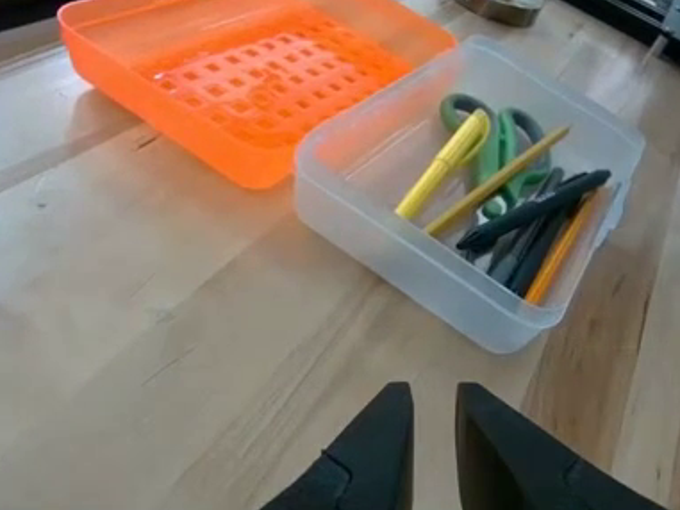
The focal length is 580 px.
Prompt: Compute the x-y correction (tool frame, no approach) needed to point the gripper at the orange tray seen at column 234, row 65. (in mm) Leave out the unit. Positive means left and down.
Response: [+100, -77]

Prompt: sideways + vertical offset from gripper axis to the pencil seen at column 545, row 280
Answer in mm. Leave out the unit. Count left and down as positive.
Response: [-65, +24]

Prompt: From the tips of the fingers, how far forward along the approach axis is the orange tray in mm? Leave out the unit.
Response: 266

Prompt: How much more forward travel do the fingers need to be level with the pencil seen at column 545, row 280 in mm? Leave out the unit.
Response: 169

